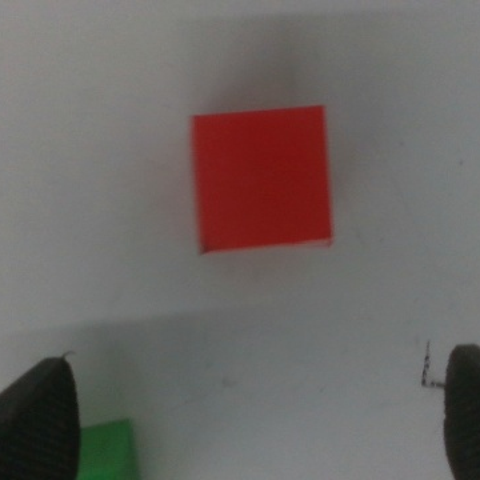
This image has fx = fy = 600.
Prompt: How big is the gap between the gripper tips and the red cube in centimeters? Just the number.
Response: 11.3

